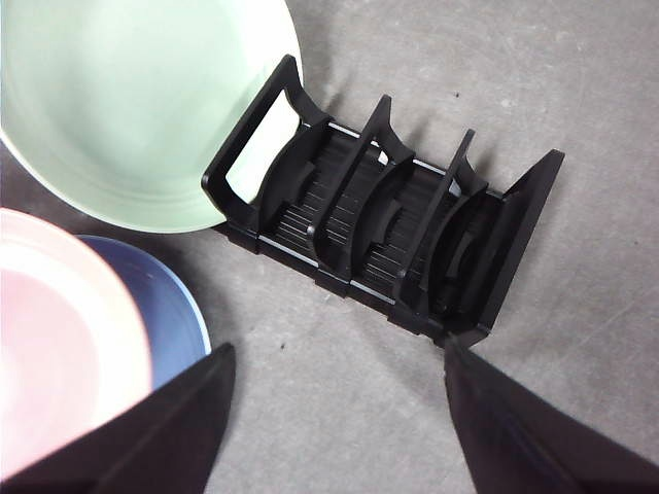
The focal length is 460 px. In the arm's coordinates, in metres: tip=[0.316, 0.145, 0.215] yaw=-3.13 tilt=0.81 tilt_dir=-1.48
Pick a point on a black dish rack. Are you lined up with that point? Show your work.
Black dish rack: at (451, 228)
Spot straight below the gripper: (358, 416)
Offset right in the image ≈ 0.063 m
Offset up in the image ≈ 0.116 m
Image right, in the arm's axes = (cos(yaw), sin(yaw)) = (cos(-3.13), sin(-3.13)) = (-1.000, -0.012)
Image up, in the arm's axes = (-sin(yaw), cos(yaw)) = (0.012, -1.000)
Move = offset right × image right + offset up × image up = 0.063 × (-1.000, -0.012) + 0.116 × (0.012, -1.000) = (-0.062, -0.117) m
New position = tip + move = (0.316, 0.145) + (-0.062, -0.117) = (0.254, 0.028) m
Length of the move = √((-0.062)² + (-0.117)²) = 0.132 m
Lined up (within 0.02 m)? 0.132 ≥ 0.02, so no
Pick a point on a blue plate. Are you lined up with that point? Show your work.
Blue plate: at (170, 311)
Spot straight below the gripper: (358, 416)
Offset right in the image ≈ -0.123 m
Offset up in the image ≈ 0.063 m
Image right, in the arm's axes = (cos(yaw), sin(yaw)) = (cos(-3.13), sin(-3.13)) = (-1.000, -0.012)
Image up, in the arm's axes = (-sin(yaw), cos(yaw)) = (0.012, -1.000)
Move = offset right × image right + offset up × image up = -0.123 × (-1.000, -0.012) + 0.063 × (0.012, -1.000) = (0.124, -0.062) m
New position = tip + move = (0.316, 0.145) + (0.124, -0.062) = (0.440, 0.083) m
Length of the move = √(0.124² + (-0.062)²) = 0.139 m
Lined up (within 0.02 m)? 0.139 ≥ 0.02, so no
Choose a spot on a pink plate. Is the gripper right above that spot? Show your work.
Pink plate: at (74, 364)
Spot straight below the gripper: (358, 416)
Offset right in the image ≈ -0.175 m
Offset up in the image ≈ 0.027 m
Image right, in the arm's axes = (cos(yaw), sin(yaw)) = (cos(-3.13), sin(-3.13)) = (-1.000, -0.012)
Image up, in the arm's axes = (-sin(yaw), cos(yaw)) = (0.012, -1.000)
Move = offset right × image right + offset up × image up = -0.175 × (-1.000, -0.012) + 0.027 × (0.012, -1.000) = (0.175, -0.025) m
New position = tip + move = (0.316, 0.145) + (0.175, -0.025) = (0.491, 0.120) m
Length of the move = √(0.175² + (-0.025)²) = 0.177 m
Lined up (within 0.02 m)? 0.177 ≥ 0.02, so no
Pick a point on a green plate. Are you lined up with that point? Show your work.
Green plate: at (127, 93)
Spot straight below the gripper: (358, 416)
Offset right in the image ≈ -0.134 m
Offset up in the image ≈ 0.173 m
Image right, in the arm's axes = (cos(yaw), sin(yaw)) = (cos(-3.13), sin(-3.13)) = (-1.000, -0.012)
Image up, in the arm's axes = (-sin(yaw), cos(yaw)) = (0.012, -1.000)
Move = offset right × image right + offset up × image up = -0.134 × (-1.000, -0.012) + 0.173 × (0.012, -1.000) = (0.136, -0.171) m
New position = tip + move = (0.316, 0.145) + (0.136, -0.171) = (0.452, -0.026) m
Length of the move = √(0.136² + (-0.171)²) = 0.218 m
Lined up (within 0.02 m)? 0.218 ≥ 0.02, so no
